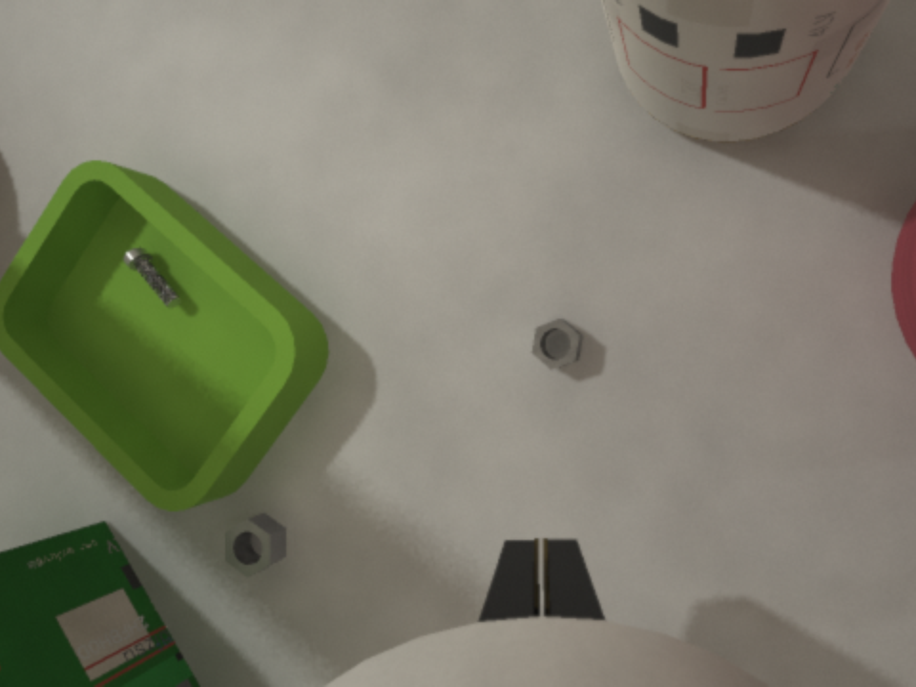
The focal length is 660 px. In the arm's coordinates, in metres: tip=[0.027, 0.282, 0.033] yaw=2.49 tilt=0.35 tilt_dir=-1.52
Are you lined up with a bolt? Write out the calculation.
Bolt: pixel (151, 275)
Going straight down, the gripper lands at: (570, 524)
Offset right in the image ≈ -0.137 m
Offset up in the image ≈ 0.077 m
Image right, in the arm's axes = (cos(yaw), sin(yaw)) = (cos(2.49), sin(2.49)) = (-0.795, 0.606)
Image up, in the arm's axes = (-sin(yaw), cos(yaw)) = (-0.606, -0.795)
Move = offset right * image right + offset up * image up = -0.137 * (-0.795, 0.606) + 0.077 * (-0.606, -0.795) = (0.062, -0.144) m
Goal = tip + move = (0.027, 0.282) + (0.062, -0.144) = (0.089, 0.138) m
Length of the move = sqrt(0.062^2 + (-0.144)^2) = 0.157 m
Lined up (within 0.02 m)? 0.157 >= 0.02, so no
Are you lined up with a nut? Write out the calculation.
Nut: pixel (546, 355)
Going straight down, the gripper lands at: (570, 524)
Offset right in the image ≈ -0.006 m
Offset up in the image ≈ 0.049 m
Image right, in the arm's axes = (cos(yaw), sin(yaw)) = (cos(2.49), sin(2.49)) = (-0.795, 0.606)
Image up, in the arm's axes = (-sin(yaw), cos(yaw)) = (-0.606, -0.795)
Move = offset right * image right + offset up * image up = -0.006 * (-0.795, 0.606) + 0.049 * (-0.606, -0.795) = (-0.025, -0.043) m
Goal = tip + move = (0.027, 0.282) + (-0.025, -0.043) = (0.002, 0.239) m
Length of the move = sqrt((-0.025)^2 + (-0.043)^2) = 0.050 m
Lined up (within 0.02 m)? 0.050 >= 0.02, so no
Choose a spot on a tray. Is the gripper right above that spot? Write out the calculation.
Tray: pixel (153, 352)
Going straight down, the gripper lands at: (570, 524)
Offset right in the image ≈ -0.141 m
Offset up in the image ≈ 0.052 m
Image right, in the arm's axes = (cos(yaw), sin(yaw)) = (cos(2.49), sin(2.49)) = (-0.795, 0.606)
Image up, in the arm's axes = (-sin(yaw), cos(yaw)) = (-0.606, -0.795)
Move = offset right * image right + offset up * image up = -0.141 * (-0.795, 0.606) + 0.052 * (-0.606, -0.795) = (0.081, -0.127) m
Goal = tip + move = (0.027, 0.282) + (0.081, -0.127) = (0.108, 0.155) m
Length of the move = sqrt(0.081^2 + (-0.127)^2) = 0.151 m
Lined up (within 0.02 m)? 0.151 >= 0.02, so no
